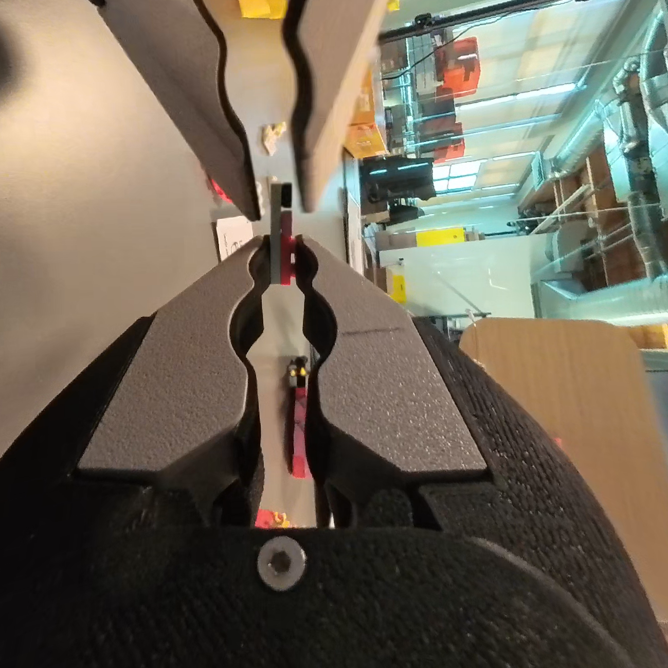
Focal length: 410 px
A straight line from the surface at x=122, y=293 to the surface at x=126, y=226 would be 1.0in long.
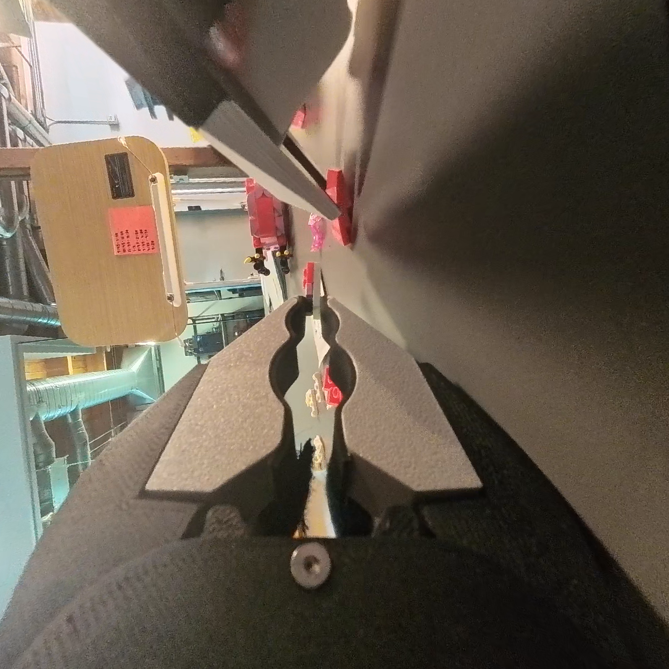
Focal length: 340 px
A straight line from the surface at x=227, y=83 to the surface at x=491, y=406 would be 4.6in long.
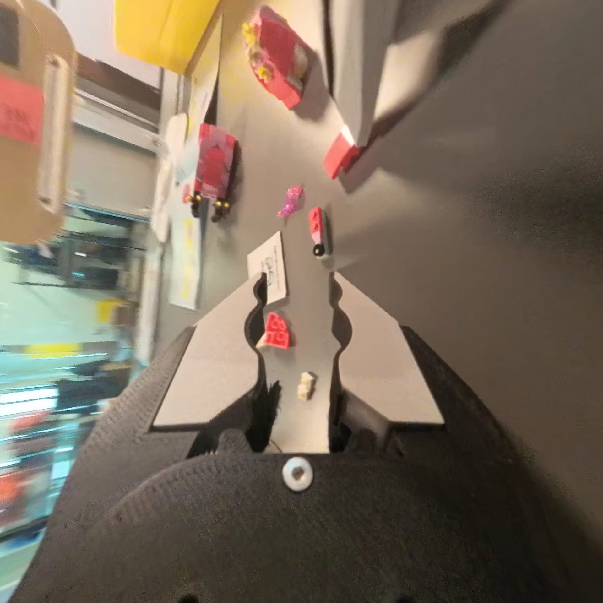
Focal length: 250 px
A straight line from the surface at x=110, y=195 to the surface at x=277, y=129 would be 163.9in long.
